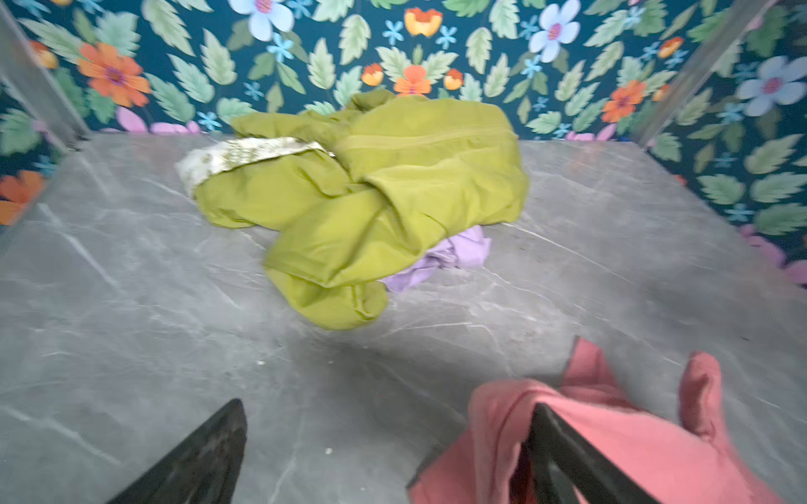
Prompt: Measure how far the large olive-green garment at (394, 183) is from the gripper's fingertips. [meters]
Response: 0.228

